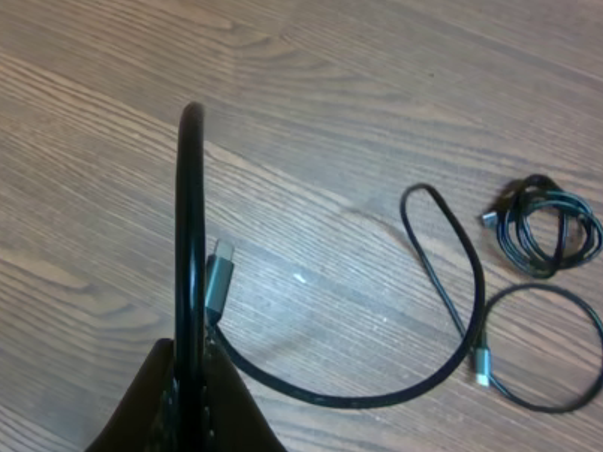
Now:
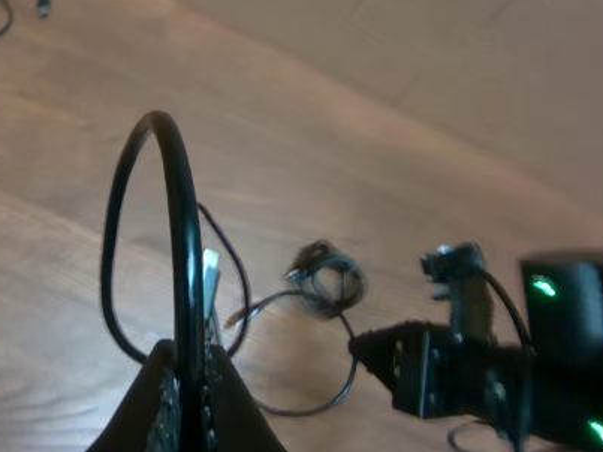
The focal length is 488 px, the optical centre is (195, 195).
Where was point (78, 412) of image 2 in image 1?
hidden
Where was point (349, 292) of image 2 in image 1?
[572, 246]
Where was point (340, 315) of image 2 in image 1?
[554, 277]
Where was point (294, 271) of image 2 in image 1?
[490, 213]
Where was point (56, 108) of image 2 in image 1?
[196, 8]
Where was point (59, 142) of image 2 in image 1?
[198, 49]
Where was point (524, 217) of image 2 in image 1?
out of view
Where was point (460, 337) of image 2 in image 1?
out of view
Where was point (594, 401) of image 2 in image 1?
moved
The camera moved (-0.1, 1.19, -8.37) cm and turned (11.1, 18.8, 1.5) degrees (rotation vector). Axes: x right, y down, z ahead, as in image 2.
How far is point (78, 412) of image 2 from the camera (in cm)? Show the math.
In image 1: hidden, so can't triangulate
Depth ~ 44.5 cm
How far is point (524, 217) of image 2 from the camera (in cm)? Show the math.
In image 1: out of view, so can't triangulate
Depth ~ 73.0 cm
